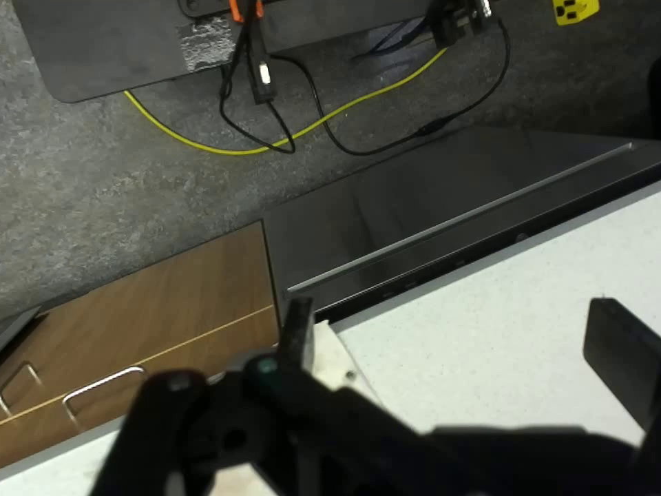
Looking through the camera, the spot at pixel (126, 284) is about 48.5 inches away.
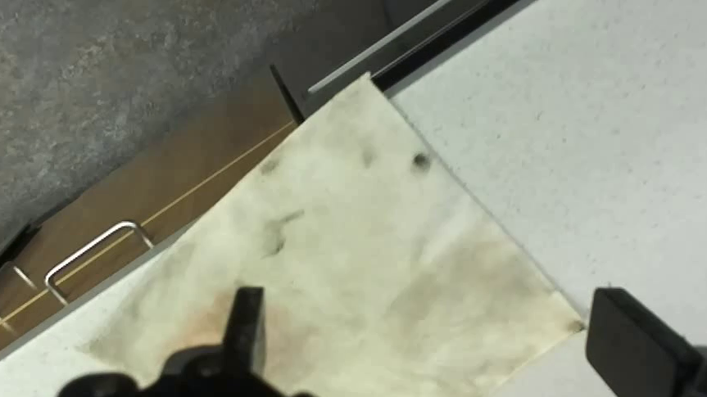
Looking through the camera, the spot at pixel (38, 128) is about 49.1 inches away.
